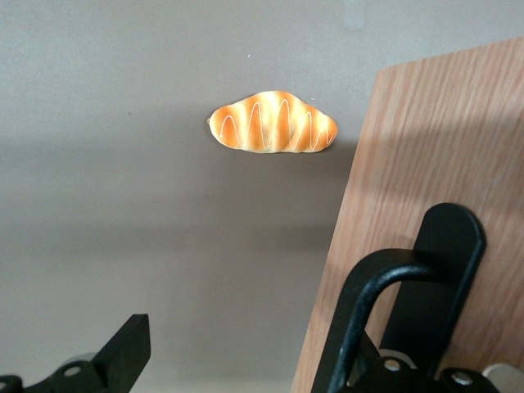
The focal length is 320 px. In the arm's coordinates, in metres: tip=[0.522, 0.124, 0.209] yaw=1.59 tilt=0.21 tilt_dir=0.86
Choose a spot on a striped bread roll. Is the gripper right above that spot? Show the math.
Striped bread roll: pixel (273, 123)
Going straight down, the gripper lands at: (223, 192)
Gap right in the picture ≈ 0.051 m
Gap up in the picture ≈ 0.078 m
Picture right, in the arm's axes = (cos(yaw), sin(yaw)) = (cos(1.59), sin(1.59)) = (-0.019, 1.000)
Picture up, in the arm's axes = (-sin(yaw), cos(yaw)) = (-1.000, -0.019)
Move = gap right · picture right + gap up · picture up = 0.051 · (-0.019, 1.000) + 0.078 · (-1.000, -0.019) = (-0.079, 0.050) m
New position = tip + move = (0.522, 0.124) + (-0.079, 0.050) = (0.443, 0.174) m
Length of the move = √((-0.079)² + 0.050²) = 0.093 m
Lined up (within 0.02 m)? 0.093 ≥ 0.02, so no
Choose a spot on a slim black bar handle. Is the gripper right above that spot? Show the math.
Slim black bar handle: pixel (368, 304)
Going straight down, the gripper lands at: (223, 192)
Gap right in the picture ≈ 0.043 m
Gap up in the picture ≈ 0.029 m, after correcting for the viewing angle (in raw pixels, the point is below the landing spot)
Picture right, in the arm's axes = (cos(yaw), sin(yaw)) = (cos(1.59), sin(1.59)) = (-0.019, 1.000)
Picture up, in the arm's axes = (-sin(yaw), cos(yaw)) = (-1.000, -0.019)
Move = gap right · picture right + gap up · picture up = 0.043 · (-0.019, 1.000) + 0.029 · (-1.000, -0.019) = (-0.030, 0.042) m
New position = tip + move = (0.522, 0.124) + (-0.030, 0.042) = (0.492, 0.166) m
Length of the move = √((-0.030)² + 0.042²) = 0.052 m
Lined up (within 0.02 m)? 0.052 ≥ 0.02, so no
